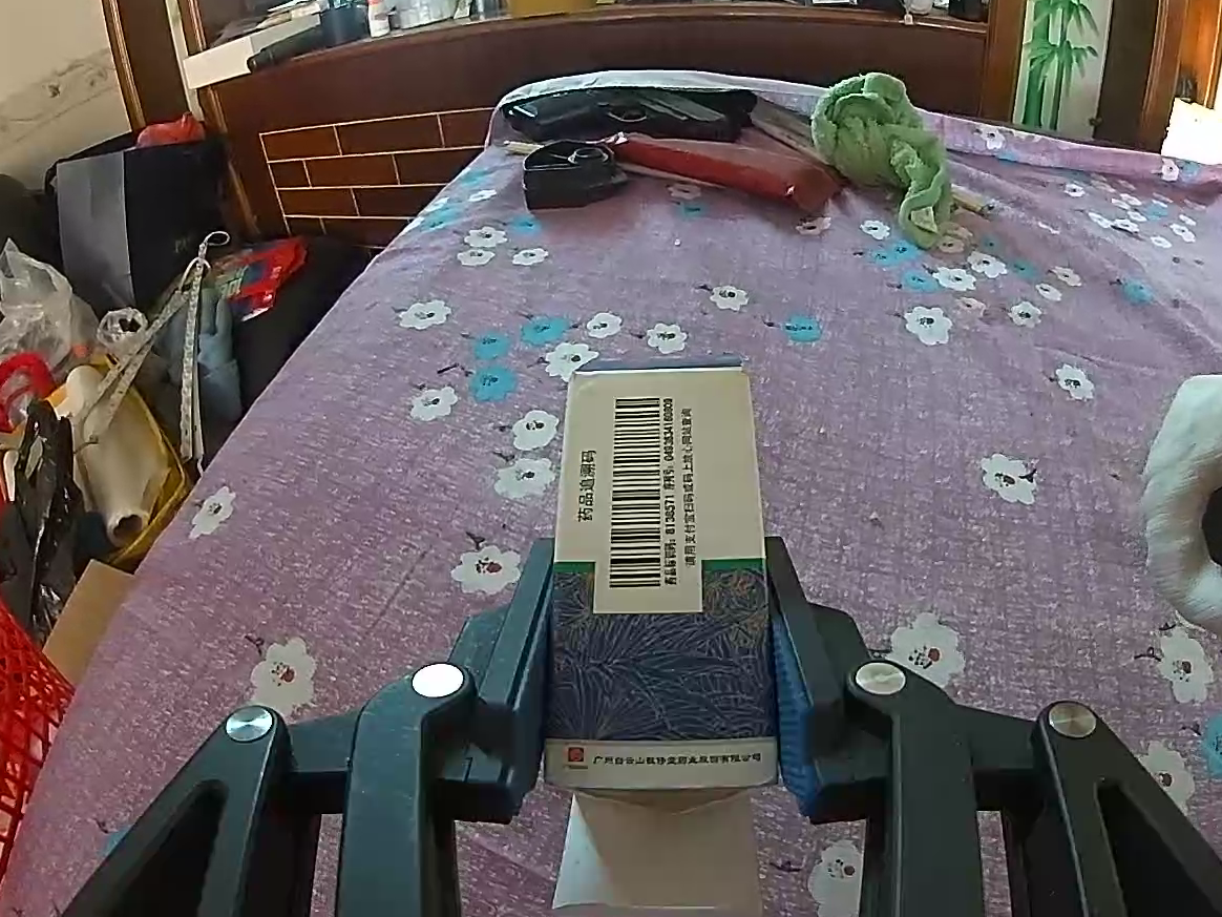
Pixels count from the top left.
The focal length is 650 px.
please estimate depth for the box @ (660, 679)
8.9 cm.
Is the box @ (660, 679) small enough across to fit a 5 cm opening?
Yes.
